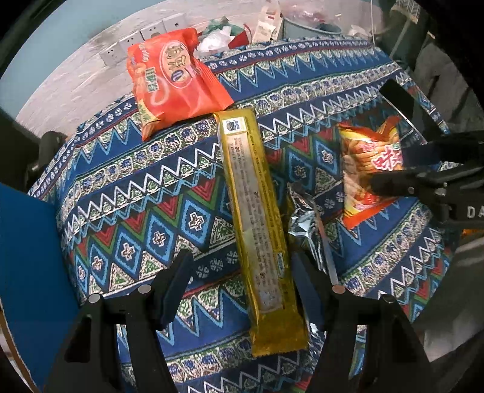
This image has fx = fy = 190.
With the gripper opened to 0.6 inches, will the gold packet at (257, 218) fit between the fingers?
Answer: No
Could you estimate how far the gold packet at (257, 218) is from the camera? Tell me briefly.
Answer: From the viewpoint of this photo, the gold packet at (257, 218) is 12.4 centimetres away.
